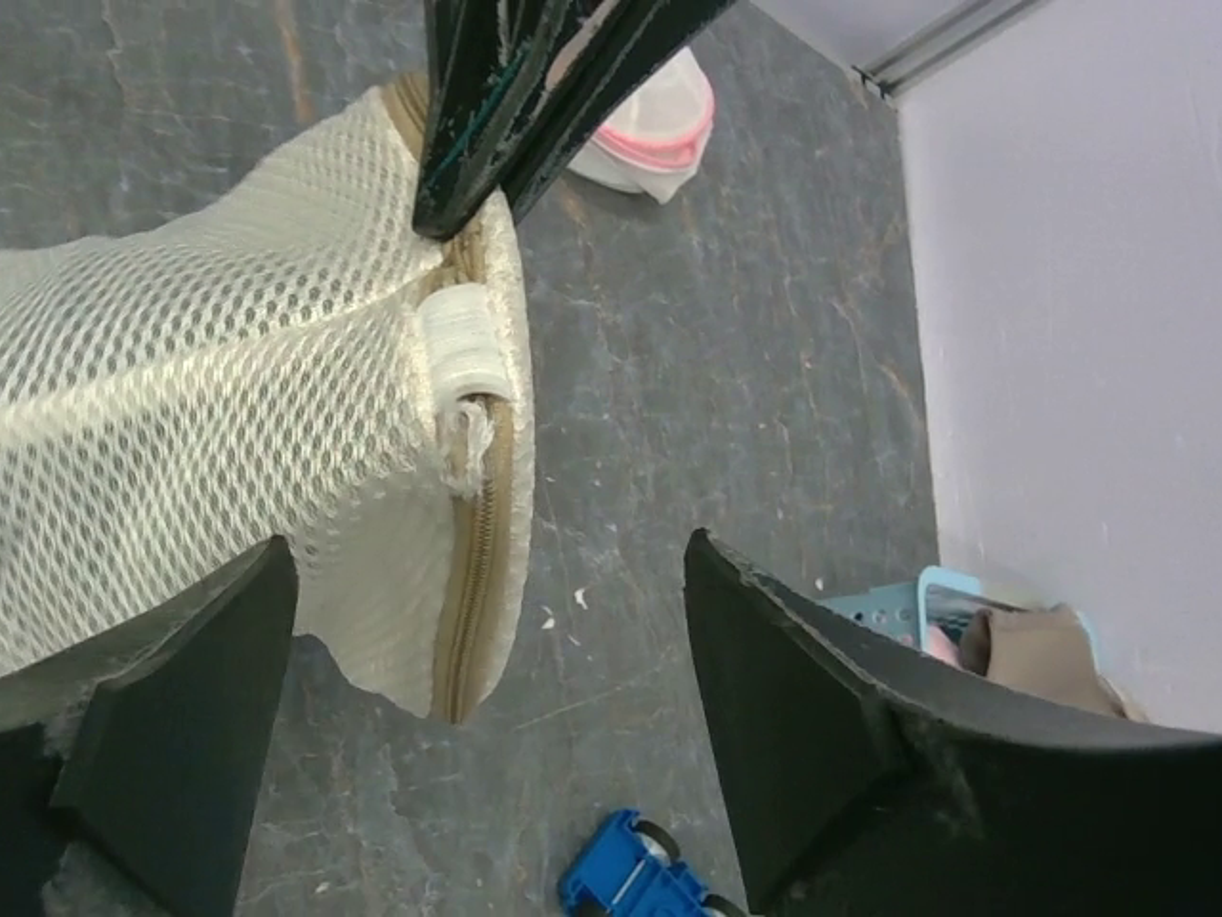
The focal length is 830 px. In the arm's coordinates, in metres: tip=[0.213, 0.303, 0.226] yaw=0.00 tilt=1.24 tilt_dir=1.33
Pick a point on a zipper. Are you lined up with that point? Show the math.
Zipper: at (482, 514)
Going straight down, the gripper lands at: (449, 564)
Error right in the image: about 0.001 m
Error up in the image: about 0.008 m
Image right, in the arm's axes = (cos(yaw), sin(yaw)) = (cos(0.00), sin(0.00)) = (1.000, 0.000)
Image up, in the arm's axes = (-sin(yaw), cos(yaw)) = (0.000, 1.000)
Move = error right * image right + error up * image up = 0.001 * (1.000, 0.000) + 0.008 * (0.000, 1.000) = (0.001, 0.008) m
New position = tip + move = (0.213, 0.303) + (0.001, 0.008) = (0.214, 0.311) m
Length of the move = sqrt(0.001^2 + 0.008^2) = 0.008 m
Lined up (within 0.02 m)? 0.008 < 0.02, so yes
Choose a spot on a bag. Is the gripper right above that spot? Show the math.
Bag: at (134, 402)
Going straight down, the gripper lands at: (449, 564)
Error right in the image: about -0.053 m
Error up in the image: about 0.036 m
Image right, in the arm's axes = (cos(yaw), sin(yaw)) = (cos(0.00), sin(0.00)) = (1.000, 0.000)
Image up, in the arm's axes = (-sin(yaw), cos(yaw)) = (0.000, 1.000)
Move = error right * image right + error up * image up = -0.053 * (1.000, 0.000) + 0.036 * (0.000, 1.000) = (-0.053, 0.036) m
New position = tip + move = (0.213, 0.303) + (-0.053, 0.036) = (0.160, 0.339) m
Length of the move = sqrt((-0.053)^2 + 0.036^2) = 0.064 m
Lined up (within 0.02 m)? 0.064 >= 0.02, so no
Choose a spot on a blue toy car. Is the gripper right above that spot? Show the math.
Blue toy car: at (629, 879)
Going straight down, the gripper lands at: (449, 564)
Error right in the image: about 0.210 m
Error up in the image: about -0.107 m
Image right, in the arm's axes = (cos(yaw), sin(yaw)) = (cos(0.00), sin(0.00)) = (1.000, 0.000)
Image up, in the arm's axes = (-sin(yaw), cos(yaw)) = (0.000, 1.000)
Move = error right * image right + error up * image up = 0.210 * (1.000, 0.000) + (-0.107) * (0.000, 1.000) = (0.210, -0.107) m
New position = tip + move = (0.213, 0.303) + (0.210, -0.107) = (0.423, 0.196) m
Length of the move = sqrt(0.210^2 + (-0.107)^2) = 0.236 m
Lined up (within 0.02 m)? 0.236 >= 0.02, so no
